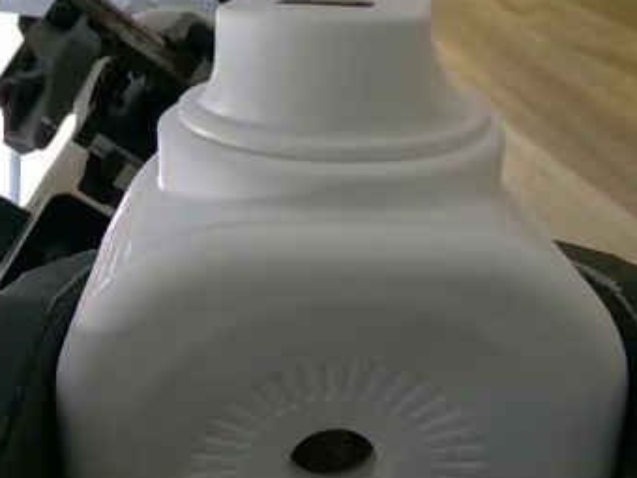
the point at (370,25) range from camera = 0.065 m.
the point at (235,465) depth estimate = 0.073 m.
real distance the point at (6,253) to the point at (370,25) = 0.180 m.
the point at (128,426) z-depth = 0.069 m.
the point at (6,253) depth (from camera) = 0.214 m.
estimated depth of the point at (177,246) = 0.065 m.
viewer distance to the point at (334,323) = 0.067 m.
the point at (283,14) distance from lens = 0.066 m.
